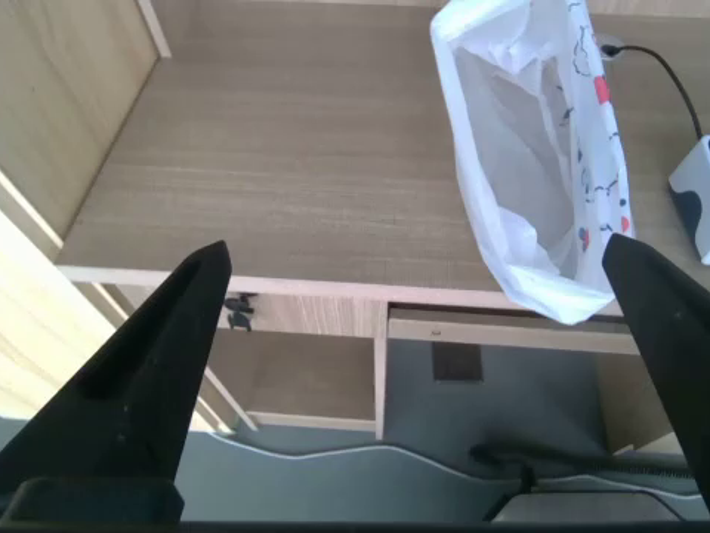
Q1. Depth ordering question: the spot at (250, 320) in front of the spot at (271, 458) relative to the camera?
A1. yes

Q2. Less than 40 centimeters from the camera: is that where the spot at (259, 459) is?
A2. no

Q3. Let me know the depth of the spot at (416, 71). Measure in cm.
A3. 62.4 centimeters

Q4. How far does the spot at (308, 163) lie from the point of view of this shot? Measure in cm.
A4. 53.4 centimeters

Q5. Taking the spot at (17, 182) as the closer one, how much farther is the spot at (509, 489)? Measure in cm.
A5. 56.6 centimeters

Q6. Estimate how far the spot at (509, 489) lies from the spot at (308, 163) in the physical scene. Measure in cm.
A6. 82.2 centimeters

Q7. Distance, the spot at (259, 459) to the spot at (250, 320)? Measure in cm.
A7. 62.7 centimeters

